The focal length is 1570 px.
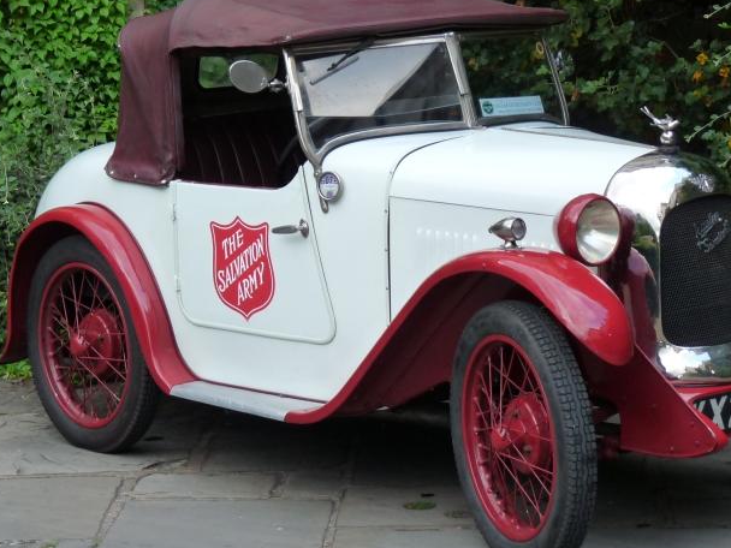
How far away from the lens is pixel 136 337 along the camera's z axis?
5.50 m

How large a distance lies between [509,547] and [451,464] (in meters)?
1.13

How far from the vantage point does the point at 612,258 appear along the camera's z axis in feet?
14.4

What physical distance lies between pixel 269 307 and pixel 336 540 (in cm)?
88

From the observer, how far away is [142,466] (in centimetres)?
556

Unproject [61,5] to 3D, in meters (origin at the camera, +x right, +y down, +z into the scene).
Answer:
(-1.46, -1.29, 7.65)

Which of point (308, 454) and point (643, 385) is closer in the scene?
point (643, 385)

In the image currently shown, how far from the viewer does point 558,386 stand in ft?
13.5

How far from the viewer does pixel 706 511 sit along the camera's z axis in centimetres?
490

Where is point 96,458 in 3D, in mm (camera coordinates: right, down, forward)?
(-961, 661, 5666)

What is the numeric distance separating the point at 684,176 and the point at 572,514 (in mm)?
1032

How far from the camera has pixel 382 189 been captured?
4.81 m

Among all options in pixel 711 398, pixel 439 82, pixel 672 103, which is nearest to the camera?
pixel 711 398

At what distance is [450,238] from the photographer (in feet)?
15.3

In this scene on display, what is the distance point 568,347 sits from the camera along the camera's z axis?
4203 mm

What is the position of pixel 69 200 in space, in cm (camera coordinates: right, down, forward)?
(-110, -28, 591)

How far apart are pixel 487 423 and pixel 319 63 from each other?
1.39 meters

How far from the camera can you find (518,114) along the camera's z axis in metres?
5.35

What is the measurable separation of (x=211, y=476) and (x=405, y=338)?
3.55 ft

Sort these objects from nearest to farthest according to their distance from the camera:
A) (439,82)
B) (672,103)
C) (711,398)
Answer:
(711,398) → (439,82) → (672,103)

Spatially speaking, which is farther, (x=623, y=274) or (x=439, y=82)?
(x=439, y=82)

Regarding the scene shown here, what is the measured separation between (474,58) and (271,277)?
1.02 meters

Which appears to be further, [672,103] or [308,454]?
[672,103]
